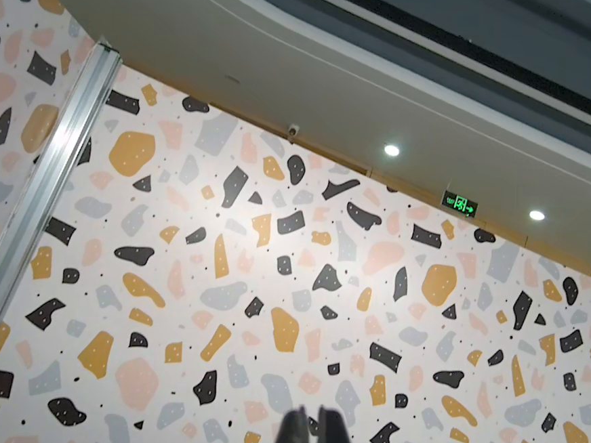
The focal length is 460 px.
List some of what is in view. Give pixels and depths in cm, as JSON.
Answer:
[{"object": "speckled wall", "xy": [170, 316], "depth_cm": 65.7}]

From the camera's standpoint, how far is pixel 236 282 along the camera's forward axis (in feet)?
2.20

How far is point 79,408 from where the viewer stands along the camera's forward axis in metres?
0.64

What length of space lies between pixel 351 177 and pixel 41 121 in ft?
1.40

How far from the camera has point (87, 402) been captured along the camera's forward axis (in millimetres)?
636

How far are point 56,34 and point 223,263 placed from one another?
34.5cm

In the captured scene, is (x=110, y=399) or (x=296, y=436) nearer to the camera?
(x=296, y=436)

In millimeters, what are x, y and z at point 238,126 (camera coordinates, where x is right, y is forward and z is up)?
(-84, 681, 135)

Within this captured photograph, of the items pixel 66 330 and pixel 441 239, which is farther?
pixel 441 239

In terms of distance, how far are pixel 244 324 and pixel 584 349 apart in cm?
55.0

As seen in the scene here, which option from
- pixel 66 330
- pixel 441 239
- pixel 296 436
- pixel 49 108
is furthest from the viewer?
pixel 441 239

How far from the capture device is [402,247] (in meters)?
0.71

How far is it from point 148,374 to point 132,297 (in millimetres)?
98

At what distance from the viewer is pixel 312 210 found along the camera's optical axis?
692 mm

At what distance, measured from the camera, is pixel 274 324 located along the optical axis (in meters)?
0.68

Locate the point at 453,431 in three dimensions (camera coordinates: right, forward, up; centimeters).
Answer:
(24.1, 70.4, -29.2)

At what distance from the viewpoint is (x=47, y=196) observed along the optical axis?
621mm

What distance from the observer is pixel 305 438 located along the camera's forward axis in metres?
0.09
